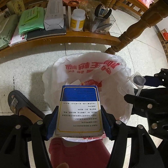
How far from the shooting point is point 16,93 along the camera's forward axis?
0.293 meters

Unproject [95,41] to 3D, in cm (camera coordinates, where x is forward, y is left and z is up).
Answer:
(29.4, -4.8, 17.7)

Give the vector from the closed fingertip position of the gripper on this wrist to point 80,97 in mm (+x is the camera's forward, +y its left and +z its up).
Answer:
(-13, -2, 19)

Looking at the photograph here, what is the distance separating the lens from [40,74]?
372mm

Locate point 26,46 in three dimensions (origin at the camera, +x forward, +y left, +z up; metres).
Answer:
(0.227, 0.224, 0.152)

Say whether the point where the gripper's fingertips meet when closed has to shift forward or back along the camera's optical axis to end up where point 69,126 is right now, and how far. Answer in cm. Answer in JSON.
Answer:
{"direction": "back", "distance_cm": 4.3}

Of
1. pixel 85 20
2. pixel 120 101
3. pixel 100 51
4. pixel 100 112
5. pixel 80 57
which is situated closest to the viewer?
pixel 100 112

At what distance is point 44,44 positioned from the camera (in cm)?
25.3

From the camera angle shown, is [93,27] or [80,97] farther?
[93,27]

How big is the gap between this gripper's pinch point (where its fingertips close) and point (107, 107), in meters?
0.188

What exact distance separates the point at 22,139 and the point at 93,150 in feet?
0.950

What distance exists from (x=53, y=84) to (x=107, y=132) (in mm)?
146

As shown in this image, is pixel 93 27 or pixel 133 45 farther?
pixel 133 45

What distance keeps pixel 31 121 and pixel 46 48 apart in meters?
0.390

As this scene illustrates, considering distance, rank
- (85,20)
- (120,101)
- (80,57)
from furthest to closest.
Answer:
1. (85,20)
2. (120,101)
3. (80,57)

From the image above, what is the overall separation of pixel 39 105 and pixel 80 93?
33.9cm

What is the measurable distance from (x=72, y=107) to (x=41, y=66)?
0.368 metres

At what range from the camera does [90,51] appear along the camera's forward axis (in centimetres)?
44.9

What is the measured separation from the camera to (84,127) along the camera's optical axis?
86mm

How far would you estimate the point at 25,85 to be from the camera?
1.134ft

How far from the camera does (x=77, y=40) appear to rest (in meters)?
0.275

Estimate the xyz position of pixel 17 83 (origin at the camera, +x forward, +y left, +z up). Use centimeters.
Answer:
(33.2, 37.7, 0.8)

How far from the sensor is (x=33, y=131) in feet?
0.179

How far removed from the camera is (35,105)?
350mm

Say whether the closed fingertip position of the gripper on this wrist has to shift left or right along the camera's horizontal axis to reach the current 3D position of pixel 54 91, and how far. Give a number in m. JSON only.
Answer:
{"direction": "left", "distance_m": 0.059}

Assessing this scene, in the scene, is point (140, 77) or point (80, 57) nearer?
point (140, 77)

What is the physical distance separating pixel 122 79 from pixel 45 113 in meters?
0.385
